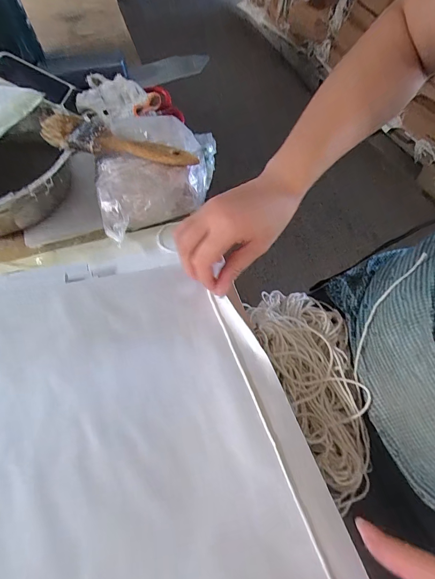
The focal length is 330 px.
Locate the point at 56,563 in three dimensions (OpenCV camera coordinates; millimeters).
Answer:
(-107, 183, 220)

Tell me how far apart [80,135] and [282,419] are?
14.71 inches

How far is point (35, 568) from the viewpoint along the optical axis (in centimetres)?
21.8

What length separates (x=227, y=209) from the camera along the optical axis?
0.972 feet

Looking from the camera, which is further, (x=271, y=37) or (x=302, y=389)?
(x=271, y=37)

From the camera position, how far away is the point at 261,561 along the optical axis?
9.19 inches

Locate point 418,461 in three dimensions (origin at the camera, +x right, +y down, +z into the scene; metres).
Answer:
(0.172, 0.147, 0.284)

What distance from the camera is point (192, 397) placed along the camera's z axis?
29.4 cm

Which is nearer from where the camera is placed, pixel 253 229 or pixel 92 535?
pixel 92 535

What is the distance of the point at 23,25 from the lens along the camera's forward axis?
557 millimetres

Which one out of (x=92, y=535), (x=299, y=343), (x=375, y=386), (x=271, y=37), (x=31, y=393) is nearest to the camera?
(x=92, y=535)

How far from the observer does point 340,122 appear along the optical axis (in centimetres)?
31.7

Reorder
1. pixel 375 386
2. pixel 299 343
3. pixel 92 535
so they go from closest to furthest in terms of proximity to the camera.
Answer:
pixel 92 535, pixel 375 386, pixel 299 343

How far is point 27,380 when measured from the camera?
0.917 ft

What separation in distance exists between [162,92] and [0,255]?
1.125 ft

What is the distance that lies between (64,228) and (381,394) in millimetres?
406

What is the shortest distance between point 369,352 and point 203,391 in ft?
0.559

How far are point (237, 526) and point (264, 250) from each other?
227 millimetres

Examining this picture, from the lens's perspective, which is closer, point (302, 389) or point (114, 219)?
point (302, 389)

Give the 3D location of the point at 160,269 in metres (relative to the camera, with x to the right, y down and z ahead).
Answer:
(-0.060, -0.021, 0.352)

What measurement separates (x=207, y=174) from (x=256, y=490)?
1.139 feet

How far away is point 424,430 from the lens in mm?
271

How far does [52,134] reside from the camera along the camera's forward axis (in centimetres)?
38.4
